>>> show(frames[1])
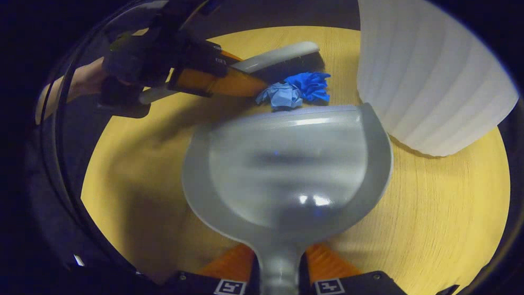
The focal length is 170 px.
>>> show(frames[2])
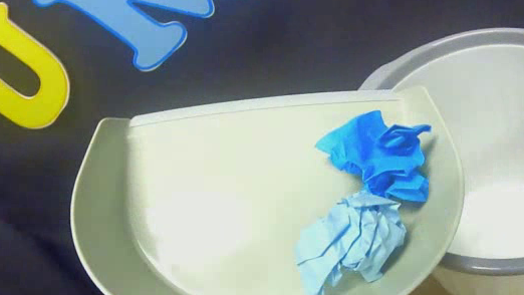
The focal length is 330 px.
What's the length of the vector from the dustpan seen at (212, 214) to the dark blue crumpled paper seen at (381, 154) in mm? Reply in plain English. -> It's about 86 mm.
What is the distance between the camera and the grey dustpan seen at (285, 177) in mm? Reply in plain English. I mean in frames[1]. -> I'd say 154 mm.
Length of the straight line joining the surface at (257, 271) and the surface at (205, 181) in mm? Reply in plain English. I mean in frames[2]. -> ~56 mm
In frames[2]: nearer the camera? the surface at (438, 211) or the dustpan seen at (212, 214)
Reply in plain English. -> Going with the surface at (438, 211).
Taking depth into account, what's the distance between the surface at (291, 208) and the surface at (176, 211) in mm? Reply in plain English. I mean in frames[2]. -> Around 56 mm, point to point.
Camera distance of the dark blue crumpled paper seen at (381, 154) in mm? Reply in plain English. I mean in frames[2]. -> Around 149 mm.
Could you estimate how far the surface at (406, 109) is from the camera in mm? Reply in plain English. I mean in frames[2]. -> About 167 mm from the camera.
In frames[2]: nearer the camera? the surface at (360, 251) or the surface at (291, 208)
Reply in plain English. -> Looks like the surface at (360, 251).
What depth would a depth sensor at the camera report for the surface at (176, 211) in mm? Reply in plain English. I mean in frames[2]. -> The depth is 154 mm.
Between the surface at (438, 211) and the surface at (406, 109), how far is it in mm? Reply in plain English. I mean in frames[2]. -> That's roughly 67 mm.
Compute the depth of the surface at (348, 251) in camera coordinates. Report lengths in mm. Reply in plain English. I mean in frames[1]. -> I'd estimate 118 mm.
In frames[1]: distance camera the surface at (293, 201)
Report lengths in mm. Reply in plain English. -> 142 mm from the camera.
